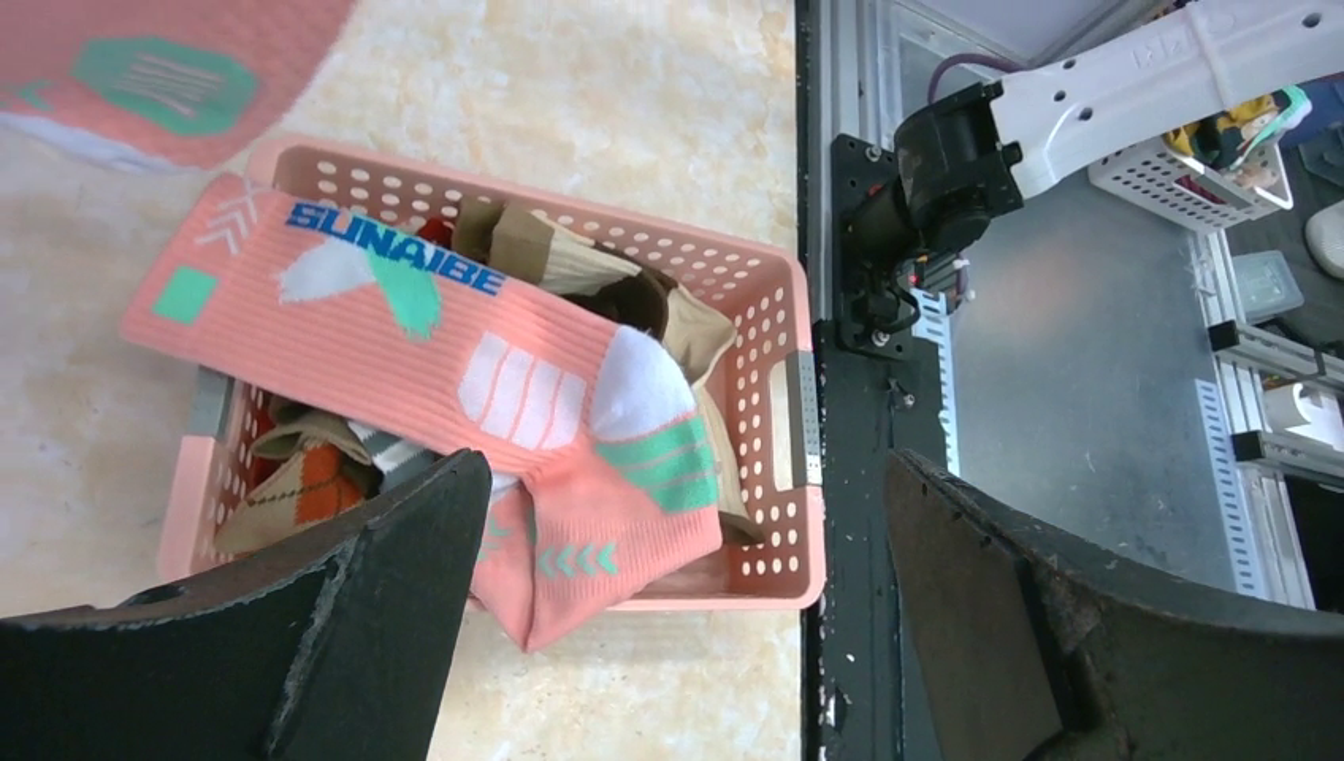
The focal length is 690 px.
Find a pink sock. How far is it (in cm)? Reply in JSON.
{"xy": [319, 305], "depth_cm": 28.0}
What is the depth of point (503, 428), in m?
0.290
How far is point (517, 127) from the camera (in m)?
0.465
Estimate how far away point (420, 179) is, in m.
0.343
